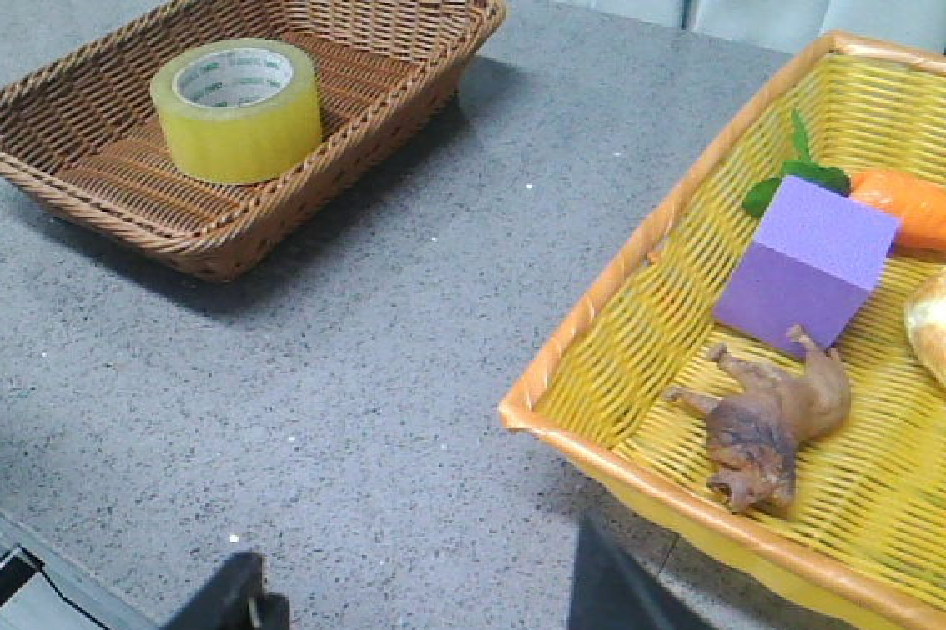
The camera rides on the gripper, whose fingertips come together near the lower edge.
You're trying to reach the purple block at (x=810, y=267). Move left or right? Right, judging by the image.
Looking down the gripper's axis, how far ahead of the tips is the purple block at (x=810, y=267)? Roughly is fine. 29 cm or so.
